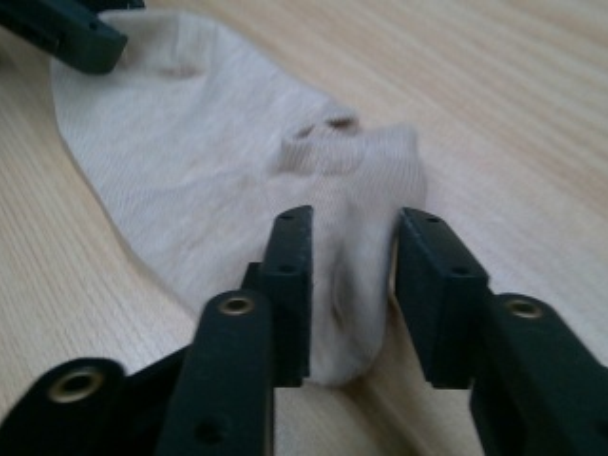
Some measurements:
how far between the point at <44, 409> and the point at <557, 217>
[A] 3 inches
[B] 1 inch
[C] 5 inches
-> [C]
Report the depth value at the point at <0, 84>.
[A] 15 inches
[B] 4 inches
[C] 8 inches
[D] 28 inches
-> [C]
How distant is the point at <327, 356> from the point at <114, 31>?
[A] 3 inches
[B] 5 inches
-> [B]
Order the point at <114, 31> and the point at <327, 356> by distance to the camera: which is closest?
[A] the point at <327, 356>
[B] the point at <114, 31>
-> [A]
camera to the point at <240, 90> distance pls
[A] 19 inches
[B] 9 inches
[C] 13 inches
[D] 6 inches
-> [D]
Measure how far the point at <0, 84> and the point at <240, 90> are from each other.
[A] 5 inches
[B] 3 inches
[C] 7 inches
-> [A]
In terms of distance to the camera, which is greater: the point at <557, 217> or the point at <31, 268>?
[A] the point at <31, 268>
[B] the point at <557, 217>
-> [A]
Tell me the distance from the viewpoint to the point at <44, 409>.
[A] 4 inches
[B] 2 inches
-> [B]
